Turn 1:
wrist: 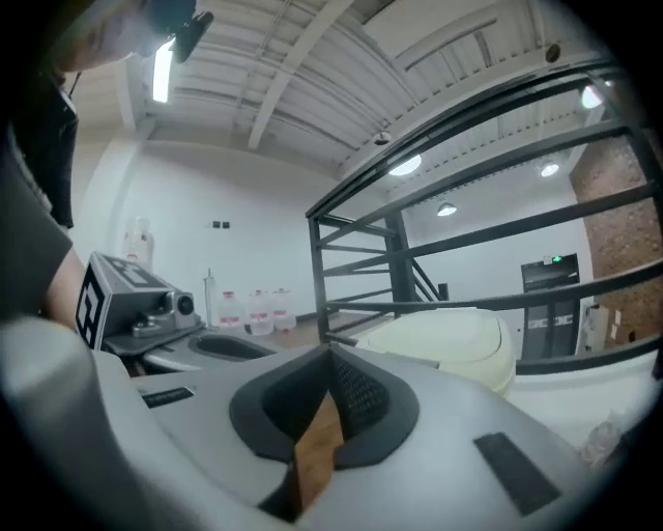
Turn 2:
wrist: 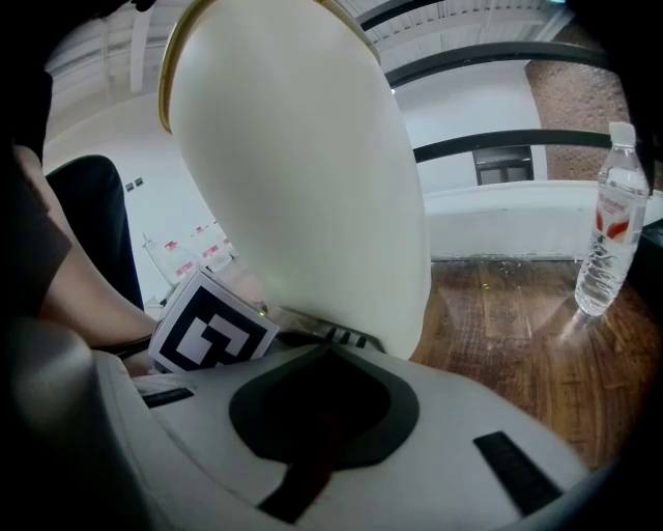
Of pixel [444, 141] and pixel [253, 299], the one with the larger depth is pixel [253, 299].
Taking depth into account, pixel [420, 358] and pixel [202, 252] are 2.25 metres apart.
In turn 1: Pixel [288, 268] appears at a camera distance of 2.42 metres.
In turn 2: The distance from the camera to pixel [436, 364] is 0.16 metres.
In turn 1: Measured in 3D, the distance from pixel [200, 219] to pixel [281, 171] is 1.65 metres.
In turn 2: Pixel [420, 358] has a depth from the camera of 0.18 metres.
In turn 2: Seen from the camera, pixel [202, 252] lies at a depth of 1.61 metres.
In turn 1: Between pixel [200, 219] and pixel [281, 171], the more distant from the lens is pixel [281, 171].
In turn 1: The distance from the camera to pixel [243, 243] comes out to 2.10 metres.
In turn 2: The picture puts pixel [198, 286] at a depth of 0.08 metres.
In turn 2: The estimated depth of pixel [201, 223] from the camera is 1.64 metres.
